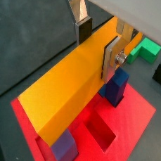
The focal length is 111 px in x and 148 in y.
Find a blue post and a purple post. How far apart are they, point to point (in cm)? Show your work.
Blue post: pixel (116, 86), depth ≈ 20.3 cm
Purple post: pixel (65, 148), depth ≈ 15.1 cm
Gap across the image ≈ 10.6 cm
Depth gap = 20.3 − 15.1 = 5.2 cm
Straight-line distance = √(gap across the image² + depth gap²) = √(10.6² + 5.2²) = 11.8 cm
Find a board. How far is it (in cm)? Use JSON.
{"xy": [133, 118], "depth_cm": 23.0}
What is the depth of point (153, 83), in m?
0.34
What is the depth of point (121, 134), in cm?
21.4
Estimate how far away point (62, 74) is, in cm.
11.4
